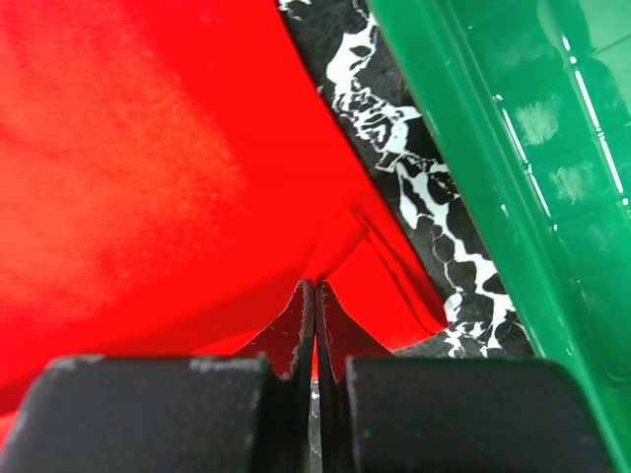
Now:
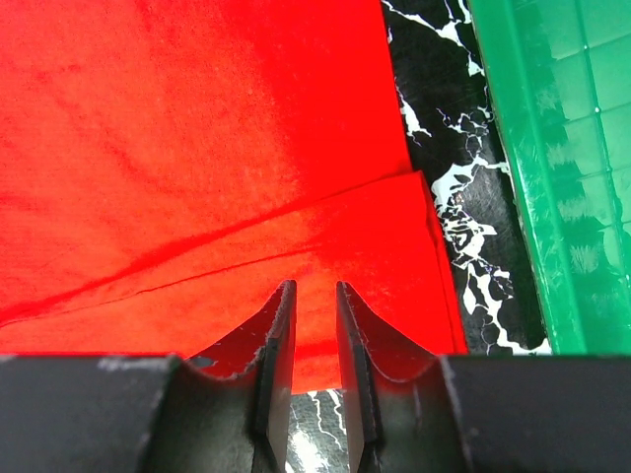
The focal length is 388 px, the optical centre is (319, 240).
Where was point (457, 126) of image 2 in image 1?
out of view
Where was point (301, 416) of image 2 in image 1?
hidden
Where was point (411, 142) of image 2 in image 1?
[289, 19]
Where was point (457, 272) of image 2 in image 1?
[386, 178]
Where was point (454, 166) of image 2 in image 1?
[346, 36]
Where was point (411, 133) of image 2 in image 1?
[286, 6]
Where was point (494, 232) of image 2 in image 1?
[417, 113]
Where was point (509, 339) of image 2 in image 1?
[468, 251]
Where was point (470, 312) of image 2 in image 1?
[414, 226]
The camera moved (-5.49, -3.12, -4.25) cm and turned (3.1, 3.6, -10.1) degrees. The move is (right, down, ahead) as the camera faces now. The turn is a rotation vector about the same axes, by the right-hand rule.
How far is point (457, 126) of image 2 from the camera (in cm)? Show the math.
Same point in image 1: out of view, so can't triangulate
Estimated depth ≈ 19.2 cm
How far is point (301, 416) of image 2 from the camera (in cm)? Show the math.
Same point in image 1: hidden, so can't triangulate
Estimated depth ≈ 27.6 cm
